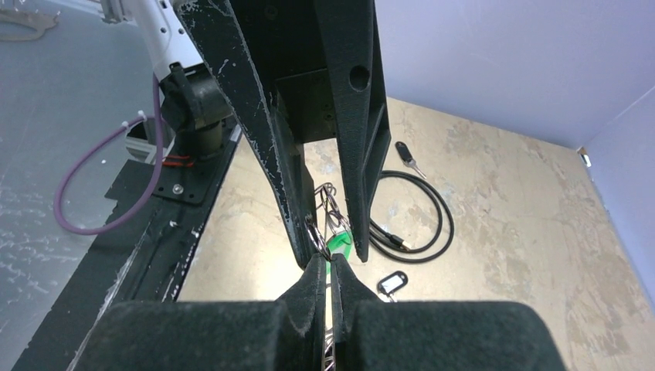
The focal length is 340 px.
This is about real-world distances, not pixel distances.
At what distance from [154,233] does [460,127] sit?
59.3 cm

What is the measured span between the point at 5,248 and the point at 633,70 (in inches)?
39.83

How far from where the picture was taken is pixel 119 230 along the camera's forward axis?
1.320 feet

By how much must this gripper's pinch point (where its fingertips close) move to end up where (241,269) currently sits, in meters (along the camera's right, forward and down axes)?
(-0.113, 0.269, 0.073)

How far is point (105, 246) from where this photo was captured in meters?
0.39

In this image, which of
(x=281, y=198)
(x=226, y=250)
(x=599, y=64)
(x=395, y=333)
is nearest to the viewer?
(x=395, y=333)

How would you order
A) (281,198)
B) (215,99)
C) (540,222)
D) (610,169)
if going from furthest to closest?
(610,169)
(540,222)
(215,99)
(281,198)

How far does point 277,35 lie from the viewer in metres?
0.14

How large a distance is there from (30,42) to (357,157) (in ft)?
2.26

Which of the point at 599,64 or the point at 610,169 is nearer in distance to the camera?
the point at 599,64

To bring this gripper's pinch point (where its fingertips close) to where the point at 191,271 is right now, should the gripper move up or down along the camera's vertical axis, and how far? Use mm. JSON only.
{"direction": "down", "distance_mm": 72}

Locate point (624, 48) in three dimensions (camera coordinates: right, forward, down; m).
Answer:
(0.529, 0.603, -0.258)

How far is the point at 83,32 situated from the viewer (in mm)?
590

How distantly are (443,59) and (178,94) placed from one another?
50.0cm

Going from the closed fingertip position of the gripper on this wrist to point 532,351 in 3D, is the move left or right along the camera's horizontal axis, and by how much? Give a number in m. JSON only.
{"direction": "right", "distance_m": 0.020}

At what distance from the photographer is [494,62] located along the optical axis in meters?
0.65

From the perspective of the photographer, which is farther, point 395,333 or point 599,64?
point 599,64

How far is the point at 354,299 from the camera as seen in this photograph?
0.09 meters

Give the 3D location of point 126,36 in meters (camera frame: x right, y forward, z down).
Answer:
(-0.381, 0.609, -0.282)

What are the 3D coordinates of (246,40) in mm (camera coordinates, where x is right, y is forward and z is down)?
(-33, 126, -56)

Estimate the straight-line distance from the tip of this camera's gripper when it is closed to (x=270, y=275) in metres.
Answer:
0.29

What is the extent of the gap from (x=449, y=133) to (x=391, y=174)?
0.20 metres

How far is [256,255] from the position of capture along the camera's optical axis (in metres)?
0.43

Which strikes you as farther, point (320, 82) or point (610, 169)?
point (610, 169)

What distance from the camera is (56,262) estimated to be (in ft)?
1.20

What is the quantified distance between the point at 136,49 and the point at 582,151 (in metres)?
0.97

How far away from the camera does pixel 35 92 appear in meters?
0.49
